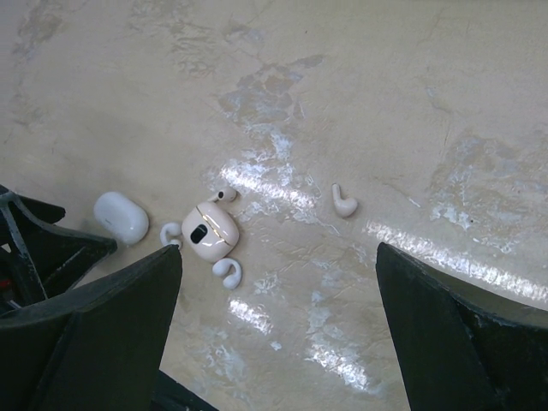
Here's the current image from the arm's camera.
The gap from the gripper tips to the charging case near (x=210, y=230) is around 160 mm.
